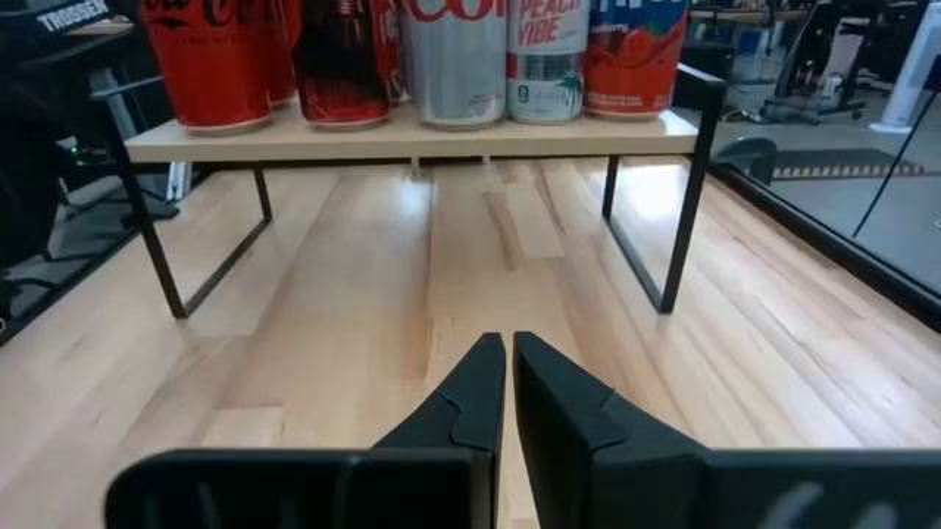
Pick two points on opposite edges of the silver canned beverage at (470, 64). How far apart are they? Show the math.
True size ~ 6.5 cm
Opposite edges: (409, 64), (505, 64)
Apparent size = 505 - 409 = 96 px
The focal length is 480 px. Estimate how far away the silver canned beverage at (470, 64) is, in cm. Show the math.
Distance from the camera = focal length * true size / apparent size = 480 * 6.5 / 96 = 32.5 cm
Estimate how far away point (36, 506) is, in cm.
25.2
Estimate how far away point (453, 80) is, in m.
0.32
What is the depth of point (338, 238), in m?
0.52
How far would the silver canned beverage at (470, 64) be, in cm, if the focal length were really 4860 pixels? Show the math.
Distance from the camera = focal length * true size / apparent size = 4860 * 6.5 / 96 = 329.1 cm
